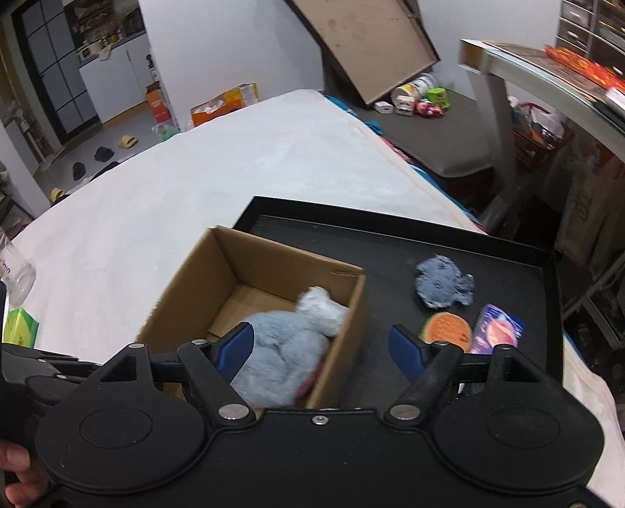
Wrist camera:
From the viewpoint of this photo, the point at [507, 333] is 23.7 cm away.
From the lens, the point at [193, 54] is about 107.5 cm away.
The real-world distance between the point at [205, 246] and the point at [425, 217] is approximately 26.6 cm.
